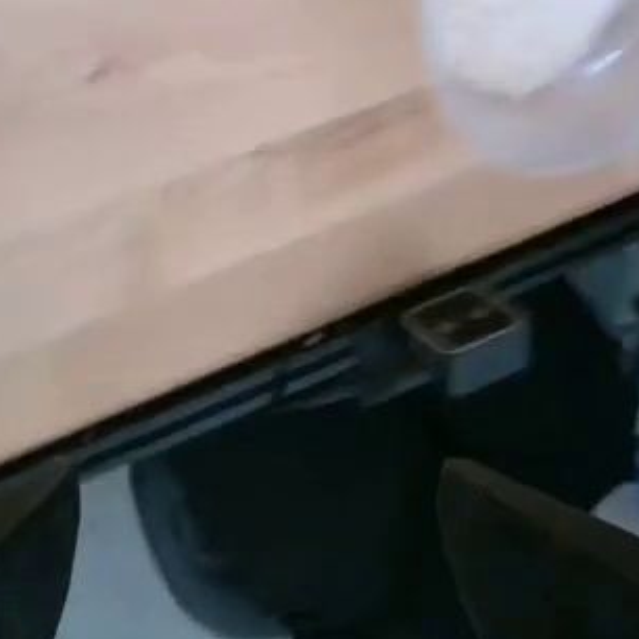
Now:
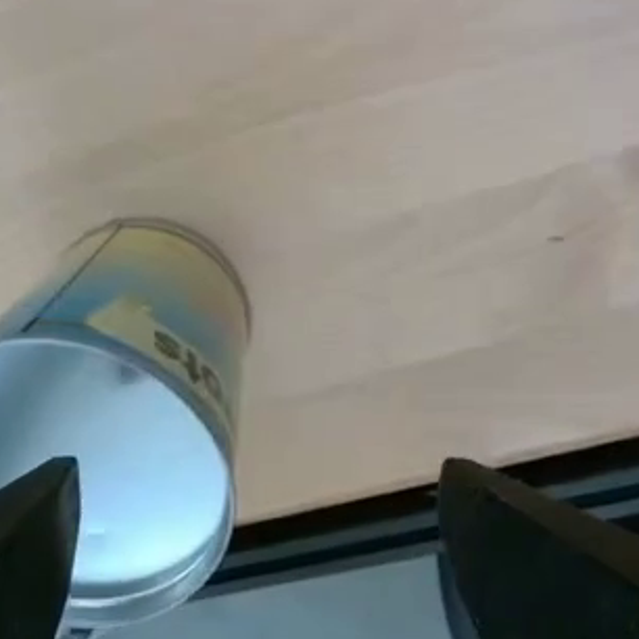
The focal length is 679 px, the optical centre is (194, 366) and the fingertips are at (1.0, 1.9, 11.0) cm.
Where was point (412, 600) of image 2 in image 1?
[114, 511]
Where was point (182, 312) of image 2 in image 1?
out of view
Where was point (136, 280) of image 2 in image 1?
out of view
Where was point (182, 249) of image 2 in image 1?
out of view
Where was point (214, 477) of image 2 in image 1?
out of view
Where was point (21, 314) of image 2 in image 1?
out of view
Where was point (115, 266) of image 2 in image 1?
out of view
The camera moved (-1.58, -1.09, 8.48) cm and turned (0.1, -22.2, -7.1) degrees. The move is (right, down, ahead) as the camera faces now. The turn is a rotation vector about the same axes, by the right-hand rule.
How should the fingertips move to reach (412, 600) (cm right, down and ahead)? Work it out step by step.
Same point in image 1: (114, 511)
Lens distortion: small
With the camera's turn undone = (114, 511) rotated by (-0.1, 22.2, 7.1) degrees = (363, 521)
Parallax in y = 521 - 600 = -79 px
Pixels from centre = 521 - 366 = 155 px
Depth = (focal length * move down - pixels from centre * move ahead) / parallax = (679 * (-1.09) - 155 * 8.48) / (-79) = (-740.11 - 1314.4) / (-79) = -2054.51 / (-79) = 26.0 cm
Right of the camera = (x - centre x) * depth / focal length = (412 - 194) * 26.0 / 679 = 8.3 cm
Down from the camera = (y - centre y) * depth / focal length = (600 - 366) * 26.0 / 679 = 9.0 cm
From the fingertips = (right, down, depth) - fingertips = (8.3, 9.0, 26.0) - (1.0, 1.9, 11.0) = (7.3, 7.1, 15.0) cm
Between the fingers? no
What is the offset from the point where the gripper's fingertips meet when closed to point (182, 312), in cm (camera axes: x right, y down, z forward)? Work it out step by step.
Same point in image 1: out of view, so can't triangulate
Depth by eye: about 15.2 cm
Right of the camera = (x - centre x) * depth / focal length = (182 - 194) * 15.2 / 679 = -0.3 cm
Down from the camera = (y - centre y) * depth / focal length = (312 - 366) * 15.2 / 679 = -1.2 cm
From the fingertips = (right, down, depth) - fingertips = (-0.3, -1.2, 15.2) - (1.0, 1.9, 11.0) = (-1.3, -3.1, 4.2) cm
Between the fingers? no
